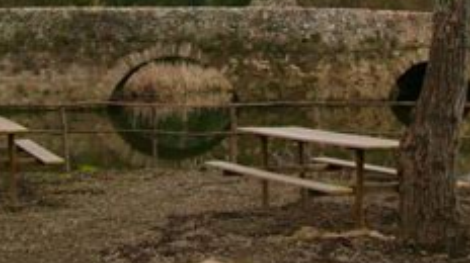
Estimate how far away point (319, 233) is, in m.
5.30
